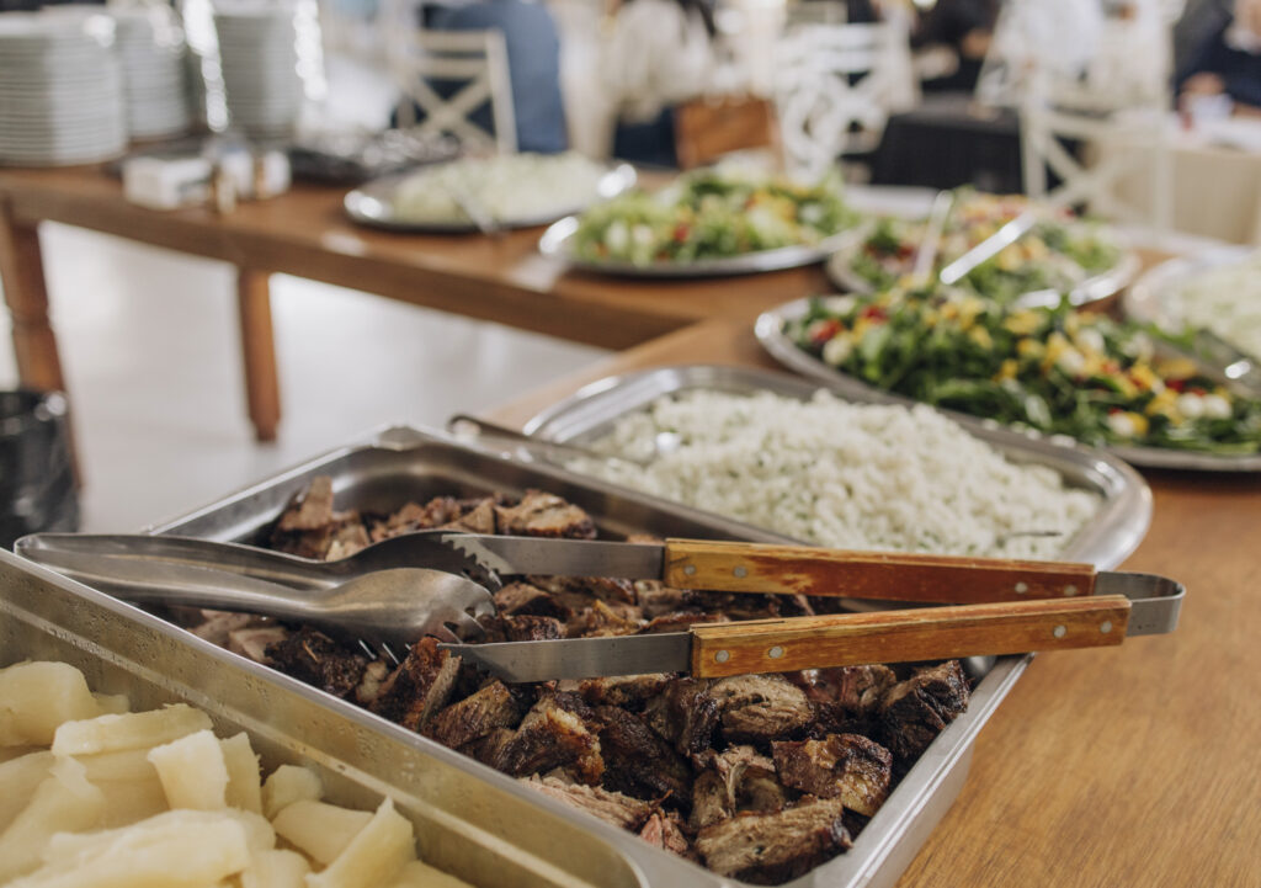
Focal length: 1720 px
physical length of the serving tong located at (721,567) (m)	0.409
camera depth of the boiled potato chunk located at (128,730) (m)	0.541
